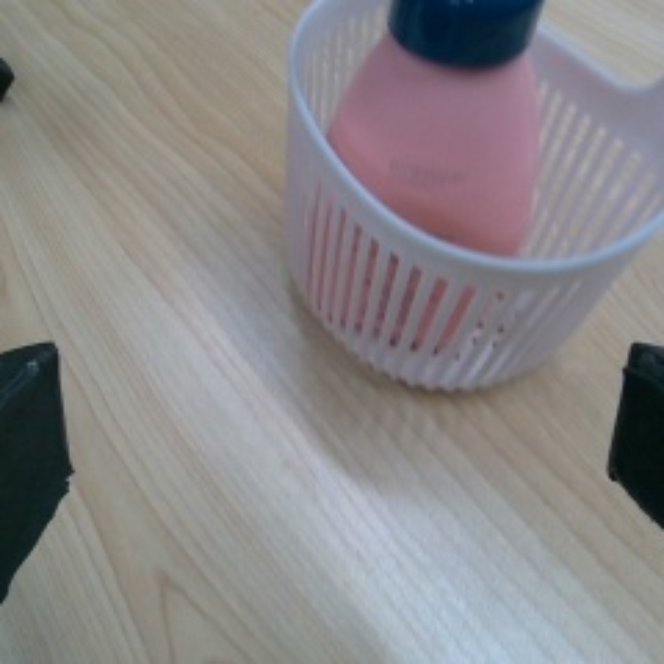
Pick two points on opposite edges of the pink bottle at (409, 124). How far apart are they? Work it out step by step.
Real size ≈ 5.8 cm
Edge pixels: (333, 123), (538, 127)
Apparent size = sqrt((538 - 333)^2 + (127 - 123)^2) = 205 px
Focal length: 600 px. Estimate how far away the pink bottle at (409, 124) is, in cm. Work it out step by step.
Distance from the camera = focal length * real size / apparent size = 600 * 5.8 / 205 = 17.0 cm
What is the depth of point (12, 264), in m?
0.266
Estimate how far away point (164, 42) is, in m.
0.355
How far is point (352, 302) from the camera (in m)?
0.202
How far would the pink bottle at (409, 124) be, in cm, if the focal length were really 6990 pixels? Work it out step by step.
Distance from the camera = focal length * real size / apparent size = 6990 * 5.8 / 205 = 197.8 cm
